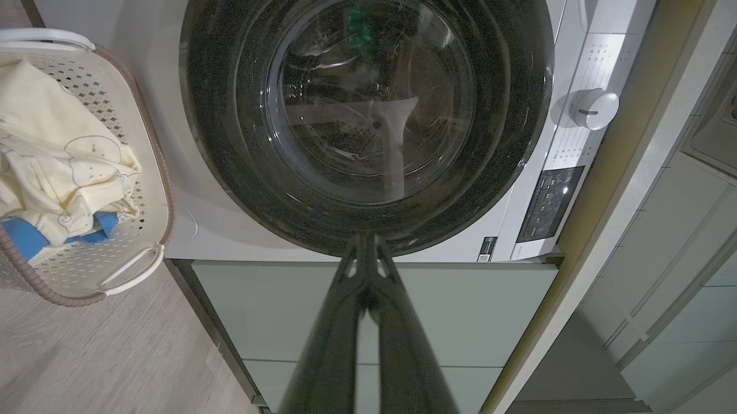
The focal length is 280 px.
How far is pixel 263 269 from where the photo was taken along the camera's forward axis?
59.5cm

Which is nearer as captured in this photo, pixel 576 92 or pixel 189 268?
pixel 576 92

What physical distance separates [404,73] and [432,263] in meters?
0.356

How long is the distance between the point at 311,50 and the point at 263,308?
584 mm

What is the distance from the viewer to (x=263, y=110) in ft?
1.348

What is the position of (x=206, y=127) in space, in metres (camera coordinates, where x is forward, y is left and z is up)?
(0.386, 0.219, 0.100)

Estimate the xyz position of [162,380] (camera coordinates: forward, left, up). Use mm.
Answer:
(657, 489, -436)

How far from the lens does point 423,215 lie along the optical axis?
460 mm

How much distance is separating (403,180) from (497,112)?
171 mm

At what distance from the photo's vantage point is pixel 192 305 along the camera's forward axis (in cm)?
76.1

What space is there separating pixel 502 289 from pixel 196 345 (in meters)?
0.819

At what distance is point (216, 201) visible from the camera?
501mm

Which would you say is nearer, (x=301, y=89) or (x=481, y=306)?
(x=301, y=89)

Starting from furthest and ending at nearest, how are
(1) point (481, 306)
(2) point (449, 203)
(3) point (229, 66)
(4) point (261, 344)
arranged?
(4) point (261, 344)
(1) point (481, 306)
(2) point (449, 203)
(3) point (229, 66)

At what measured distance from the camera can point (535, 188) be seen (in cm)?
46.6

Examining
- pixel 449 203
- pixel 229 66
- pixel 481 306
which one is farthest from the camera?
pixel 481 306

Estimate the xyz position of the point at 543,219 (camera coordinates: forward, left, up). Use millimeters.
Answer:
(508, -322, -35)

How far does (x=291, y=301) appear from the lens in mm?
657

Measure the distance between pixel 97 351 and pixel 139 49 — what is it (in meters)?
0.517

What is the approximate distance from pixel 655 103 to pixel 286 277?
0.676 meters

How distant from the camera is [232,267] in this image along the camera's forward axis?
0.599m

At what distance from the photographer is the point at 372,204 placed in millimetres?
496

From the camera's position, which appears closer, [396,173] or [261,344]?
[396,173]
